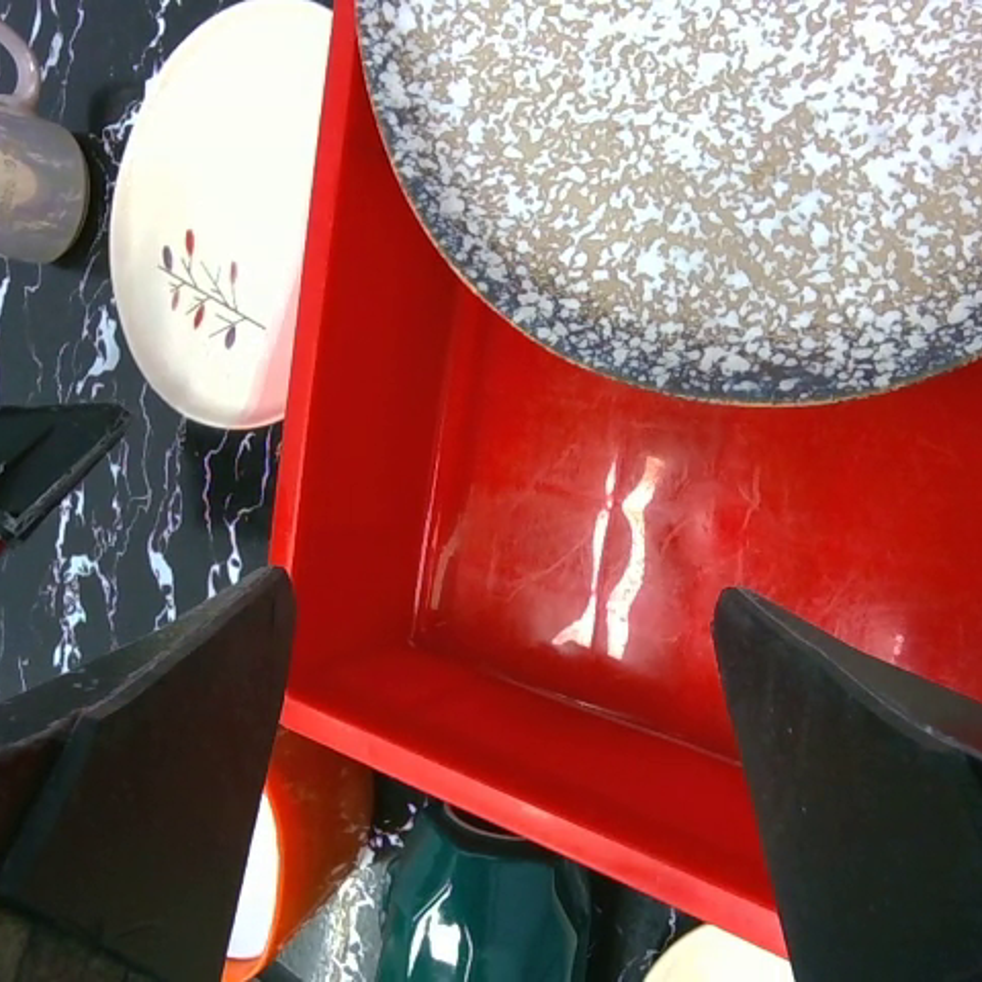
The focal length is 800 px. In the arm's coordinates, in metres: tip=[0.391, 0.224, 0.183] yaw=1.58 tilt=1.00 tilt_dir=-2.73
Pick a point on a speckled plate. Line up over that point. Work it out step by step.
Speckled plate: pixel (723, 199)
Where the gripper would land: (733, 557)
Error right in the picture ≈ 0.008 m
Error up in the picture ≈ 0.116 m
Picture right, in the arm's axes = (cos(yaw), sin(yaw)) = (cos(1.58), sin(1.58)) = (-0.009, 1.000)
Picture up, in the arm's axes = (-sin(yaw), cos(yaw)) = (-1.000, -0.009)
Move = error right · picture right + error up · picture up = 0.008 · (-0.009, 1.000) + 0.116 · (-1.000, -0.009) = (-0.116, 0.007) m
New position = tip + move = (0.391, 0.224) + (-0.116, 0.007) = (0.275, 0.231) m
Distance to move = √((-0.116)² + 0.007²) = 0.116 m
Lined up before moving (within 0.02 m)? 0.116 ≥ 0.02, so no
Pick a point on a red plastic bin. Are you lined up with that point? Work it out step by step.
Red plastic bin: pixel (512, 532)
Where the gripper would land: (733, 557)
Error right in the picture ≈ -0.093 m
Error up in the picture ≈ 0.008 m
Picture right, in the arm's axes = (cos(yaw), sin(yaw)) = (cos(1.58), sin(1.58)) = (-0.009, 1.000)
Picture up, in the arm's axes = (-sin(yaw), cos(yaw)) = (-1.000, -0.009)
Move = error right · picture right + error up · picture up = -0.093 · (-0.009, 1.000) + 0.008 · (-1.000, -0.009) = (-0.007, -0.093) m
New position = tip + move = (0.391, 0.224) + (-0.007, -0.093) = (0.384, 0.131) m
Distance to move = √((-0.007)² + (-0.093)²) = 0.093 m
Lined up (within 0.02 m)? 0.093 ≥ 0.02, so no
